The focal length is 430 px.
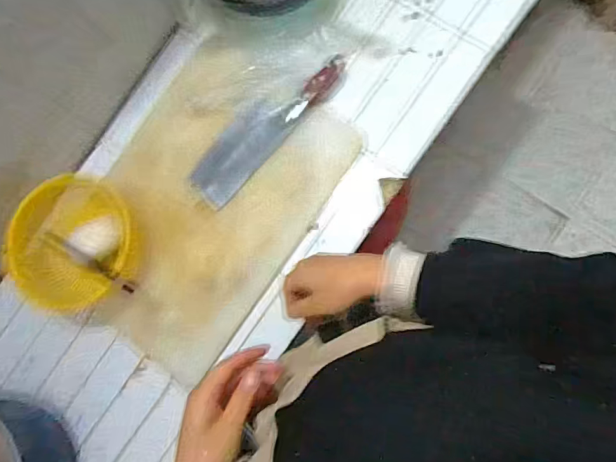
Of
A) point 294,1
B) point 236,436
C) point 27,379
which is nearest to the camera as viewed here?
point 236,436

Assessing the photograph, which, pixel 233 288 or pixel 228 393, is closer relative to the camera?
pixel 228 393

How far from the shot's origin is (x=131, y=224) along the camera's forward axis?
2.236 feet

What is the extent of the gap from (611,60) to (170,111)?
4.348 ft

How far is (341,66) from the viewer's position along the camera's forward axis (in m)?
0.699

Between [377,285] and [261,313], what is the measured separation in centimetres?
32.3

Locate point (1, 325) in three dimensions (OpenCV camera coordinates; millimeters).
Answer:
(-529, 164, 747)

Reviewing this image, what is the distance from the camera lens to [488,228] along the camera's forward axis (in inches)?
52.72

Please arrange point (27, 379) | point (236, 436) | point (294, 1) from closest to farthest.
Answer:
point (236, 436)
point (294, 1)
point (27, 379)

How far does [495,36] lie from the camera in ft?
2.188

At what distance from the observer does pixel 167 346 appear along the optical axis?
2.324ft

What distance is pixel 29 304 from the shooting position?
0.741 meters

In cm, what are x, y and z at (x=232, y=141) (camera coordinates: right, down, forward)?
(-12.3, -14.6, 70.1)

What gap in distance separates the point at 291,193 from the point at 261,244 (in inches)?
3.69

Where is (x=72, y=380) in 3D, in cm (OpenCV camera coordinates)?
(-38.8, 24.7, 71.3)

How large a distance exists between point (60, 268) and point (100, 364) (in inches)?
6.77

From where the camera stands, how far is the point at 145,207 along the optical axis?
0.688m

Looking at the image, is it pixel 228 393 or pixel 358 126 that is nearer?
pixel 228 393

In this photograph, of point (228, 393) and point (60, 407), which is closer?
point (228, 393)

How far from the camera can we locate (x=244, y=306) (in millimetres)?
685

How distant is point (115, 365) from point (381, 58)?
26.17 inches

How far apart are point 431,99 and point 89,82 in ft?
1.763

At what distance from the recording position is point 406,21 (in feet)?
2.290
